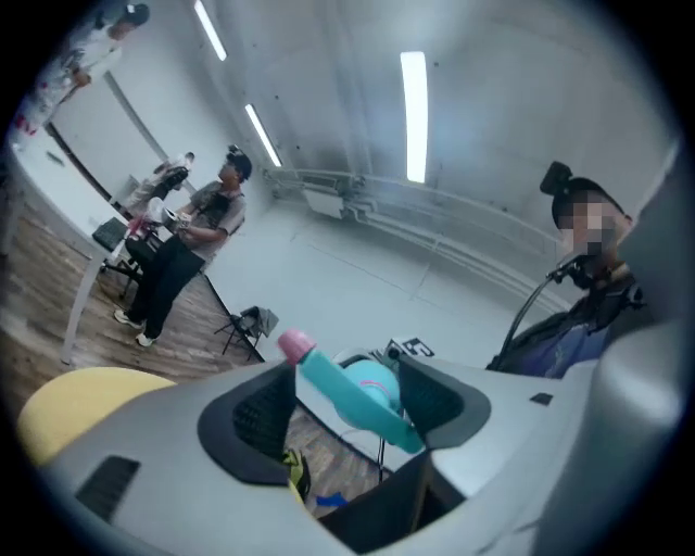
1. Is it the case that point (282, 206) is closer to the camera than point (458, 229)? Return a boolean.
False
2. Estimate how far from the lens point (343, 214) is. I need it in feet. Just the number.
13.5
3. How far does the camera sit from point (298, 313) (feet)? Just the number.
11.4
